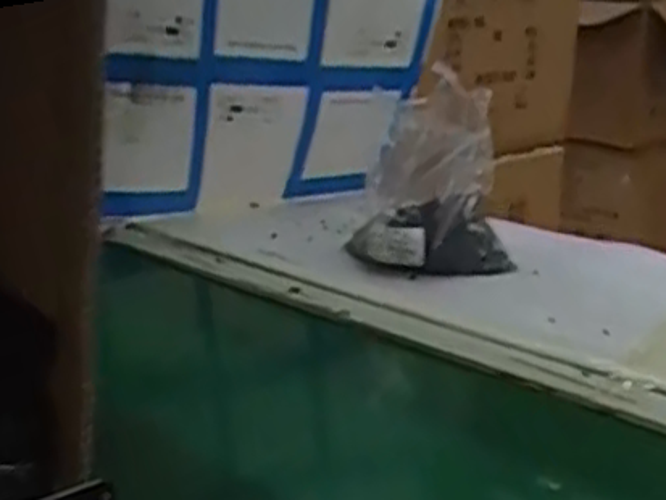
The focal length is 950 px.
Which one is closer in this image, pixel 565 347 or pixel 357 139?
pixel 565 347

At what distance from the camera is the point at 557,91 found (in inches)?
54.13

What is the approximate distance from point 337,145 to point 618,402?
1.599ft

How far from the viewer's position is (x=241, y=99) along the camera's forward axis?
3.121 feet

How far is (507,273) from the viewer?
0.854m

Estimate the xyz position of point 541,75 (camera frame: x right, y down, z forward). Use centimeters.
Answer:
(29.2, -24.6, 134.7)

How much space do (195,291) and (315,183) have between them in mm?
199

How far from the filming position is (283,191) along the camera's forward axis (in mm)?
1037

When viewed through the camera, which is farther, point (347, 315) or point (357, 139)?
point (357, 139)

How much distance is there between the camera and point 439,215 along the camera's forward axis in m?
0.809

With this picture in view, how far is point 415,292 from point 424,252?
62mm

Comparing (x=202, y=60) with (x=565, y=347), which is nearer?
(x=565, y=347)

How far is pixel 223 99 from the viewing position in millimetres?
929

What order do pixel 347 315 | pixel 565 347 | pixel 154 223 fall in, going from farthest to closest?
1. pixel 154 223
2. pixel 347 315
3. pixel 565 347

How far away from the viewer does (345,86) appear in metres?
0.947

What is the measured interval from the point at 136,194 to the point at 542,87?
62.9 centimetres

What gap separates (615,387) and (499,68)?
73.3 cm

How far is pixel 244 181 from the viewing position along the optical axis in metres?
0.999

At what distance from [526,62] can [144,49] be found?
0.663m

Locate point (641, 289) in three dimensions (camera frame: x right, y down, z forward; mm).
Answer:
(262, 34, 822)

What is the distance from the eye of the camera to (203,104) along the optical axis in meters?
0.930

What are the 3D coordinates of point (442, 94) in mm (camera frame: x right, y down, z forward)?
(94, -134, 822)

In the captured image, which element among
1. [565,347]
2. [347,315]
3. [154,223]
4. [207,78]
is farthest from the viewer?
[154,223]
